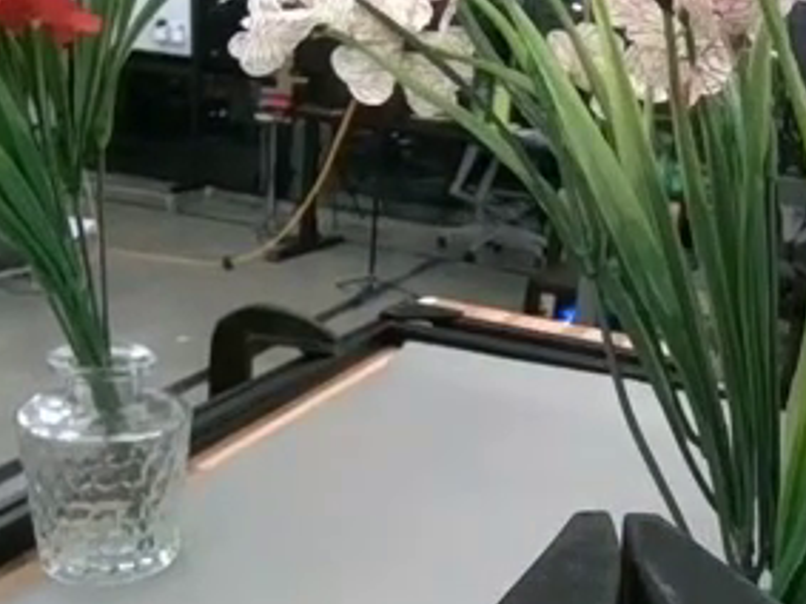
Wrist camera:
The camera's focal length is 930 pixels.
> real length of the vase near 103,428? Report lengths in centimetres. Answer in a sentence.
At full length, the vase near 103,428 measures close to 9.8 cm.
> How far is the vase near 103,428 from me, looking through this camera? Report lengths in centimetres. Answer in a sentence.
From where the picture was taken, the vase near 103,428 is about 39.5 cm away.
